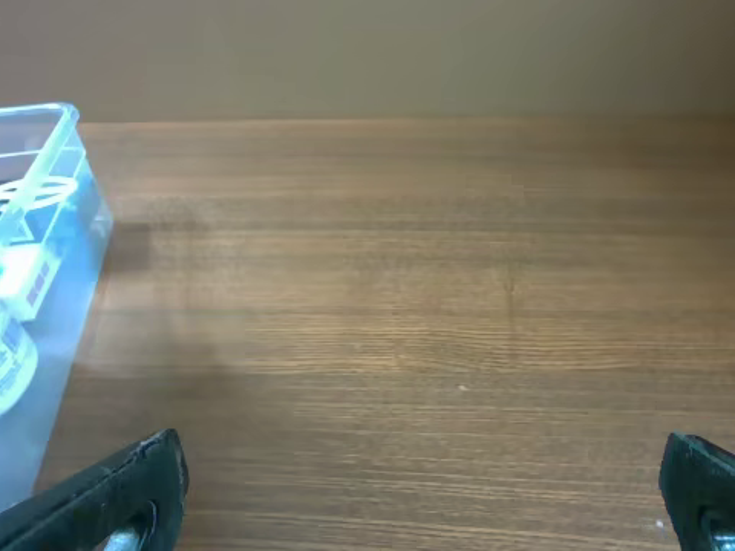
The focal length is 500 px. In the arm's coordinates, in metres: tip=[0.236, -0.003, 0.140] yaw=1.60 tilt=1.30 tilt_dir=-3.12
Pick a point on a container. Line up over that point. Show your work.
Container: pixel (23, 290)
Where the gripper would land: below the picture
Offset right in the picture ≈ -0.231 m
Offset up in the picture ≈ 0.155 m
Picture right, in the arm's axes = (cos(yaw), sin(yaw)) = (cos(1.60), sin(1.60)) = (-0.029, 1.000)
Picture up, in the arm's axes = (-sin(yaw), cos(yaw)) = (-1.000, -0.029)
Move = offset right × picture right + offset up × picture up = -0.231 × (-0.029, 1.000) + 0.155 × (-1.000, -0.029) = (-0.148, -0.235) m
Target = tip + move = (0.236, -0.003) + (-0.148, -0.235) = (0.088, -0.238) m
Distance to move = √((-0.148)² + (-0.235)²) = 0.278 m
Lined up before moving (within 0.02 m)? 0.278 ≥ 0.02, so no
